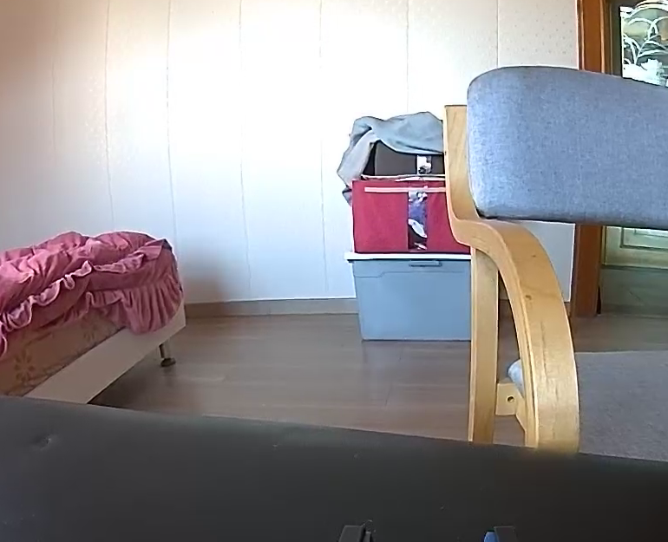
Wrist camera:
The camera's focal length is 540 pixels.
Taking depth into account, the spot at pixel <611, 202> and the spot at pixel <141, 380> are 1.69 metres apart.
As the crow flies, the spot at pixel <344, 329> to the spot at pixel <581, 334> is 0.99 metres.
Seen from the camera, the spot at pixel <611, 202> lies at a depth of 0.64 metres.
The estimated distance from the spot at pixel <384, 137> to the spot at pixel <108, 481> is 1.79 metres.
